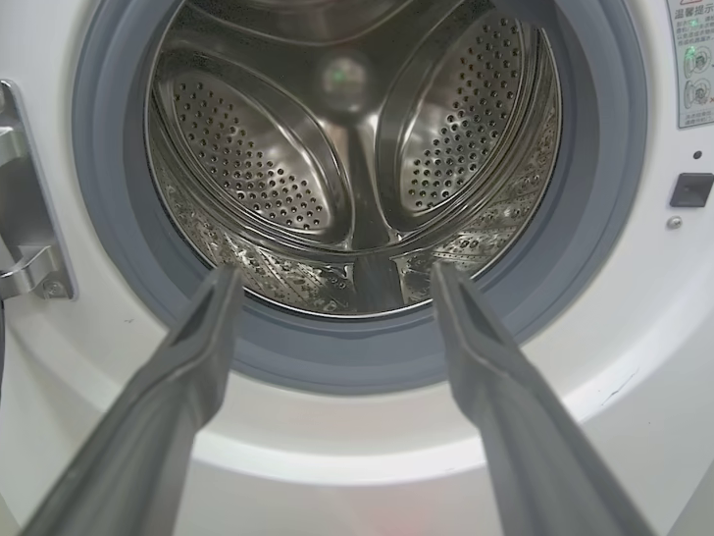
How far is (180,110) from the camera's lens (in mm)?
651

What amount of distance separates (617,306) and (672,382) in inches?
2.88

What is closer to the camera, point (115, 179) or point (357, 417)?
point (115, 179)

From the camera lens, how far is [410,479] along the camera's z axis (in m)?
0.405

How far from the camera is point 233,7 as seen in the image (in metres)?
0.573

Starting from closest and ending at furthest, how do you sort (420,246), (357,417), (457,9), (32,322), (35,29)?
(35,29) < (32,322) < (357,417) < (457,9) < (420,246)

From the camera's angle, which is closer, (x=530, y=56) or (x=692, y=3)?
(x=692, y=3)

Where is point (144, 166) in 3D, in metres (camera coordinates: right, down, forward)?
(-0.144, -0.069, 0.322)

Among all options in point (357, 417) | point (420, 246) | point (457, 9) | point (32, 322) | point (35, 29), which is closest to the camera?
point (35, 29)

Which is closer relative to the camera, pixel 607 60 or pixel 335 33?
pixel 607 60

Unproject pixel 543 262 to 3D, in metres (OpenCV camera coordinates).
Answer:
(0.131, -0.004, 0.343)

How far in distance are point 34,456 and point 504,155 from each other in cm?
64.4

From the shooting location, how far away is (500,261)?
395 millimetres

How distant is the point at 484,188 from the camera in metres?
0.705

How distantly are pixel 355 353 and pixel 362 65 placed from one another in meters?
0.404

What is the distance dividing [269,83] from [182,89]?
0.121m

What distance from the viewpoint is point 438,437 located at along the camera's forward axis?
407 mm

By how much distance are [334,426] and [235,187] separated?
43.1cm

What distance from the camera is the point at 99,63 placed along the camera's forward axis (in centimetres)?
25.2

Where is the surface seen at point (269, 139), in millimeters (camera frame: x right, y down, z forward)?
(-125, -180, 674)

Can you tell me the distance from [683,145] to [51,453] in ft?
1.637

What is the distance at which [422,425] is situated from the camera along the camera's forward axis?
15.79 inches

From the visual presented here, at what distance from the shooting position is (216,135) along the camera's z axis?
2.205 feet
